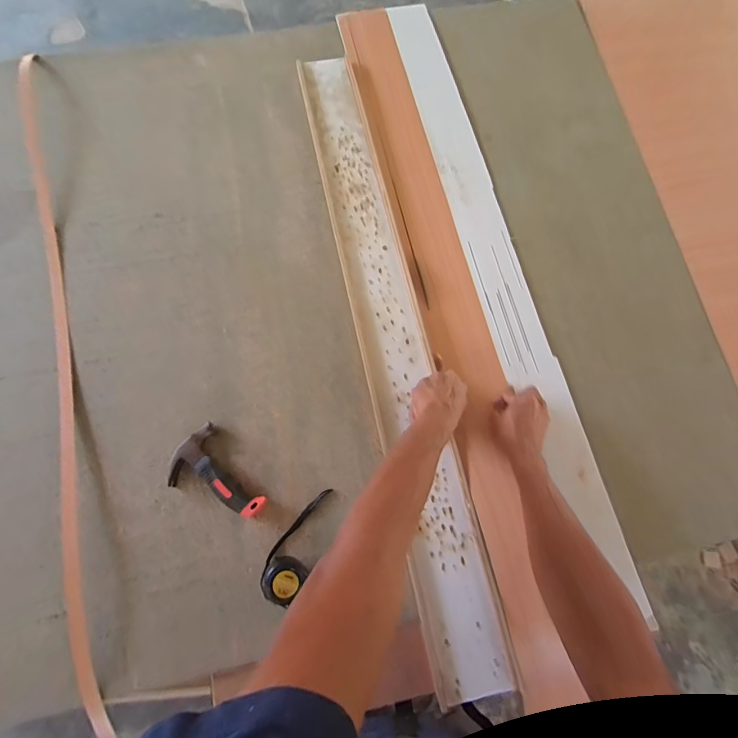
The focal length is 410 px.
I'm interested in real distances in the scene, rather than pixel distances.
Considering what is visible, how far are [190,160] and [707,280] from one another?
1.38m

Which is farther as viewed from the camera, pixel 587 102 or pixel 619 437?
pixel 587 102

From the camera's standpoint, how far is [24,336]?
0.68 meters

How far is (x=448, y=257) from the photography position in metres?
0.75

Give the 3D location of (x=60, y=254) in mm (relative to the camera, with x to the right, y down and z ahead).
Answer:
(-553, -205, 729)

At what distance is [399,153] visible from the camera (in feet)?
2.65

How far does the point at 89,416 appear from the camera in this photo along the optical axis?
64.7 cm

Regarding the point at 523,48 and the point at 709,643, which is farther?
the point at 709,643

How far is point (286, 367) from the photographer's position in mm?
681

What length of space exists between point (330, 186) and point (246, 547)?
642mm

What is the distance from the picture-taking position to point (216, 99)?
85.7 cm

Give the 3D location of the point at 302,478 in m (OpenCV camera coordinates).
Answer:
(-0.103, 0.171, 0.631)

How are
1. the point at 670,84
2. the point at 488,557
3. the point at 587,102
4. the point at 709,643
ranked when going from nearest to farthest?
the point at 488,557
the point at 587,102
the point at 670,84
the point at 709,643

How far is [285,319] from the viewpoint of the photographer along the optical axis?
707 mm

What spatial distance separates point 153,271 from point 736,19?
4.563 ft

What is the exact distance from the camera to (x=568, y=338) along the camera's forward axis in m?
0.70

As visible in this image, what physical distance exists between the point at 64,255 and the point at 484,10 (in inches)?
41.03

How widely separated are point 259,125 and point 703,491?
1046 mm

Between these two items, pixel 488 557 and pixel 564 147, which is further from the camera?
pixel 564 147

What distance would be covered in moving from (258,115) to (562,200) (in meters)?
0.64

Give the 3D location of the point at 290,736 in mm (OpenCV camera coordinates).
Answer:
(-40, 188, 207)

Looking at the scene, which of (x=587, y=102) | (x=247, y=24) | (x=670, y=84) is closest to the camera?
(x=587, y=102)

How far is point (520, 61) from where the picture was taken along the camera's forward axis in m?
0.90
